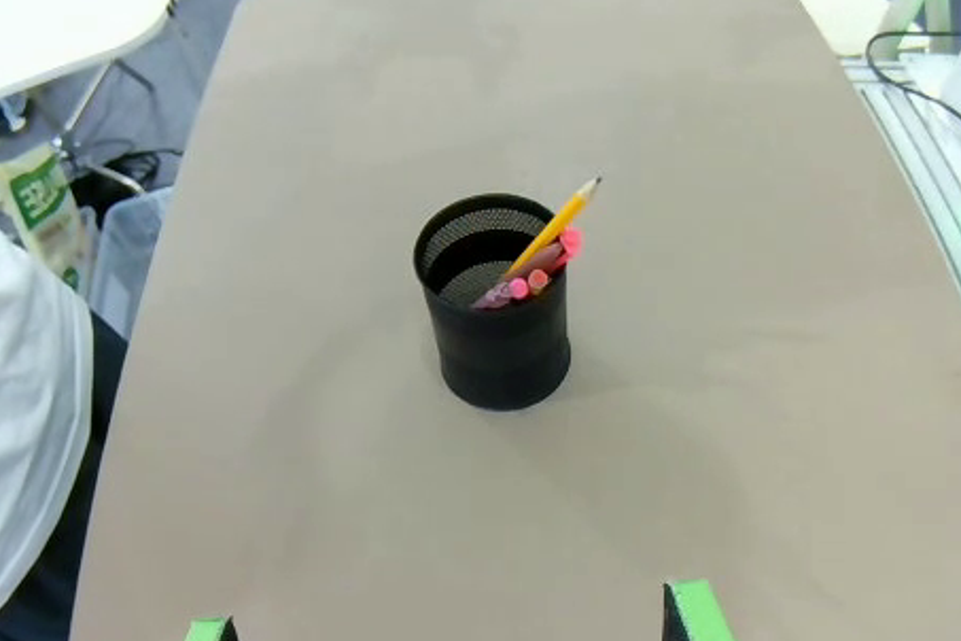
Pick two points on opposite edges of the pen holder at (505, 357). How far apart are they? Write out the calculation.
Real size: about 12.5 cm
Opposite edges: (472, 197), (524, 405)
Size in the image = sqrt((524 - 472)^2 + (405 - 197)^2) = 214 px
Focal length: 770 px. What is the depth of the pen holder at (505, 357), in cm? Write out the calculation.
Depth = focal length * real size / size in the image = 770 * 12.5 / 214 = 45.0 cm
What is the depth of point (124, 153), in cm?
227.6
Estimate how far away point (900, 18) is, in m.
0.790
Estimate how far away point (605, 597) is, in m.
0.396
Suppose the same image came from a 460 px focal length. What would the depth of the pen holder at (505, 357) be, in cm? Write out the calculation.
Depth = focal length * real size / size in the image = 460 * 12.5 / 214 = 26.9 cm
